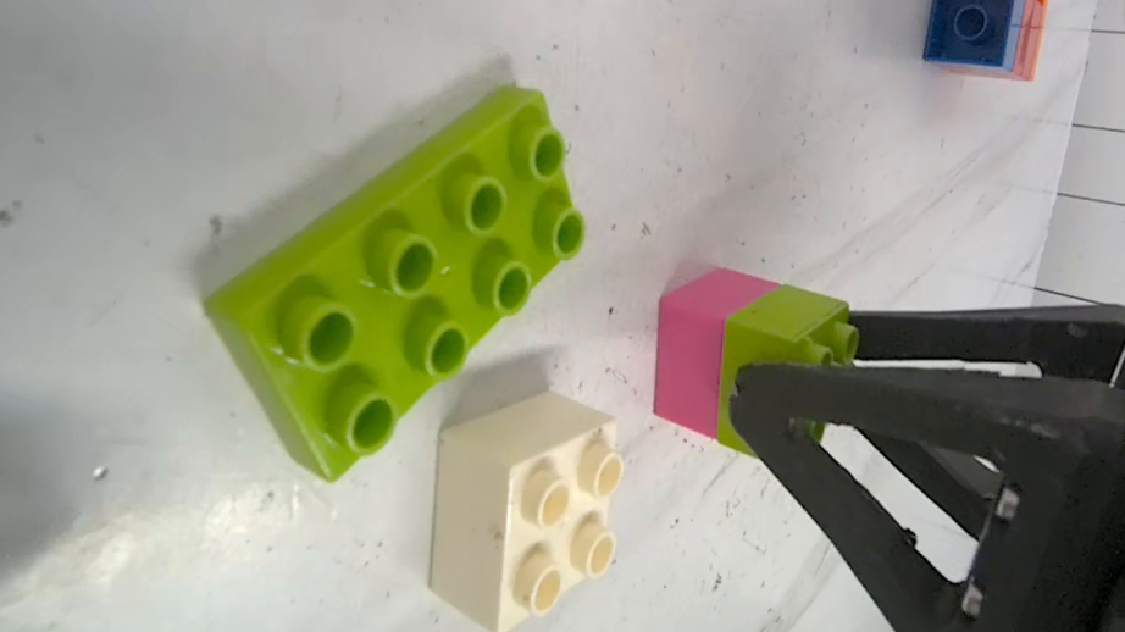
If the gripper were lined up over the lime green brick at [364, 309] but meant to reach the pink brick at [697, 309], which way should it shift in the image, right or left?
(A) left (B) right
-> B
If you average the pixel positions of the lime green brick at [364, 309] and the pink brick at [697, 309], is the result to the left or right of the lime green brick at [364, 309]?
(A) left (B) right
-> B
